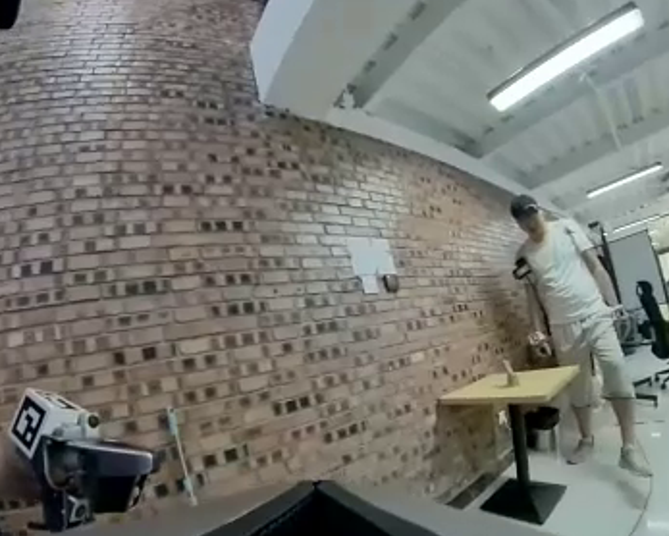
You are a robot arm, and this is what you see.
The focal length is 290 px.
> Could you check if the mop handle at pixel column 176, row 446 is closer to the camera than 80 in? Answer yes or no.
Yes.
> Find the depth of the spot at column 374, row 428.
The depth is 1207 mm.
